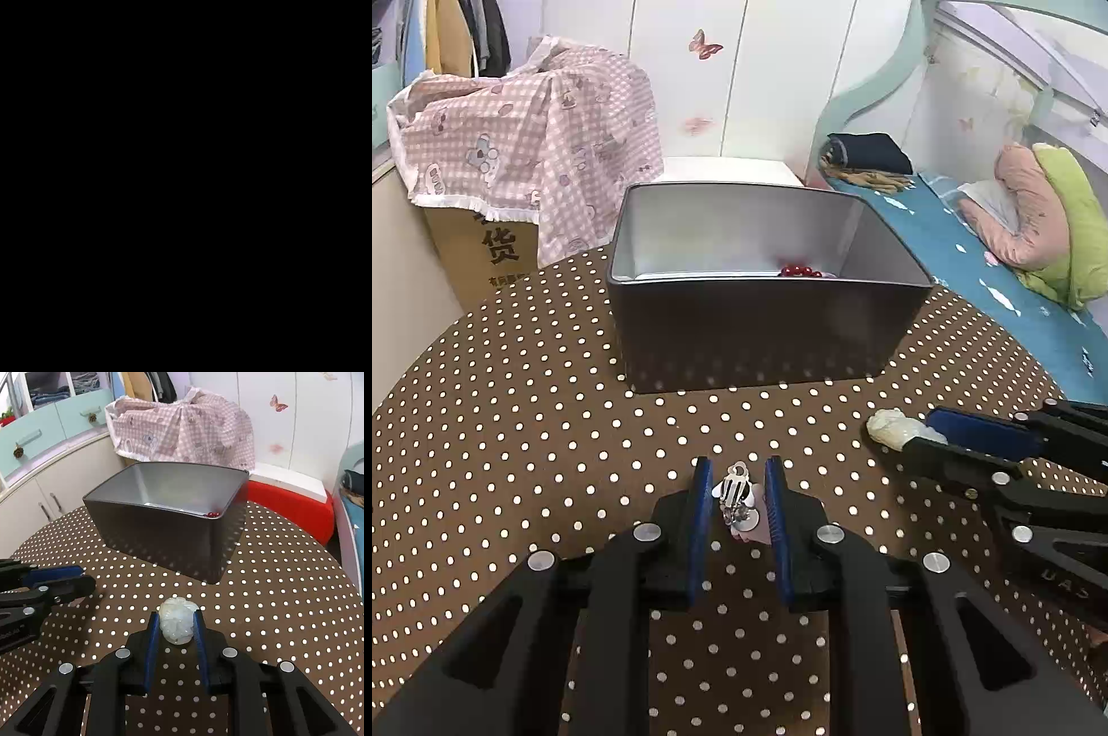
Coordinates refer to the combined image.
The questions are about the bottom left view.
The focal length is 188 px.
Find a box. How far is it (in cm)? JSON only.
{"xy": [165, 535], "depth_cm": 14.2}
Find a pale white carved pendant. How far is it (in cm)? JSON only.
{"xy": [178, 621], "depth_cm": 11.9}
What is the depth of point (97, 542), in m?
0.22
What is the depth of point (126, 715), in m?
0.10
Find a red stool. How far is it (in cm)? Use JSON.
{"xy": [289, 505], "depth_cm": 93.1}
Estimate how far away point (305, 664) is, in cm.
10.3
